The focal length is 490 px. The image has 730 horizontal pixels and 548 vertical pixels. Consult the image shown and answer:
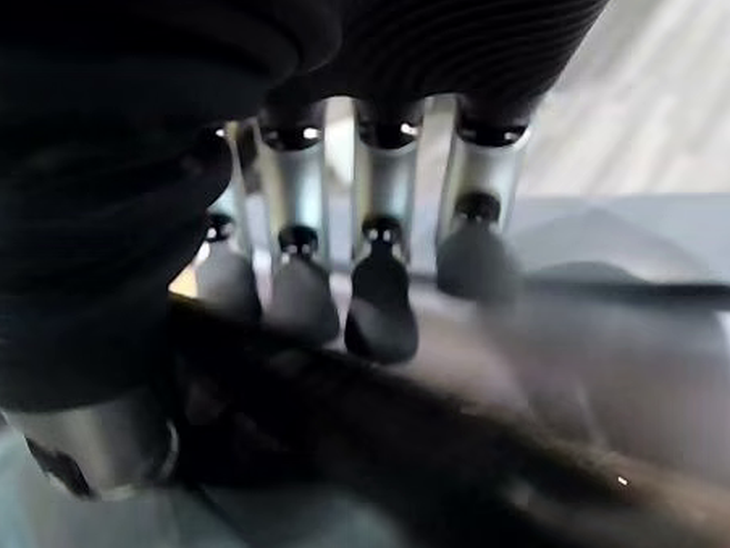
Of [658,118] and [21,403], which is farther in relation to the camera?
[658,118]

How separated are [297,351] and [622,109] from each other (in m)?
1.172

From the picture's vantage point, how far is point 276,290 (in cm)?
10.2

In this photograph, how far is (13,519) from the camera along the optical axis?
125 millimetres

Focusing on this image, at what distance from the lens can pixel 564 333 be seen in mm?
125

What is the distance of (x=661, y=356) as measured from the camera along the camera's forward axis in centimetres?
11.9

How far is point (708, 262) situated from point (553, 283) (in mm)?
38

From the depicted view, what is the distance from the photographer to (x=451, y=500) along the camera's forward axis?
0.062 meters

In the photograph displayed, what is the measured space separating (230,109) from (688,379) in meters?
0.112

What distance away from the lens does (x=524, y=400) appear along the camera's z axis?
0.373 ft

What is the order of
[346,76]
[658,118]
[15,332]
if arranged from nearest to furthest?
[15,332], [346,76], [658,118]

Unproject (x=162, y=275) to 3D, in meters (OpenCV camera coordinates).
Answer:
(-0.025, 0.000, 0.059)

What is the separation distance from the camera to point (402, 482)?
0.212 feet

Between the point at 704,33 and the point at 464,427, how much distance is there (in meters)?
1.370

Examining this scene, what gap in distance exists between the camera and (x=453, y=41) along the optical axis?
0.067 meters

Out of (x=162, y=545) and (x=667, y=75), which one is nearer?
(x=162, y=545)

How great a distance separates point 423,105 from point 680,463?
0.086 metres

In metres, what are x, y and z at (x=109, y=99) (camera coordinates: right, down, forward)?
(-0.022, -0.015, 0.040)

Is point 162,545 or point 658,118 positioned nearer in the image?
point 162,545

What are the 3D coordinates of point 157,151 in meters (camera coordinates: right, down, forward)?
(-0.021, -0.012, 0.048)

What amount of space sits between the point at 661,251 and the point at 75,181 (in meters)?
0.144

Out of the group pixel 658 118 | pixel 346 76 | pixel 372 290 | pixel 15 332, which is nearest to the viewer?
pixel 15 332

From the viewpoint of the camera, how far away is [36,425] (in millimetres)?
63
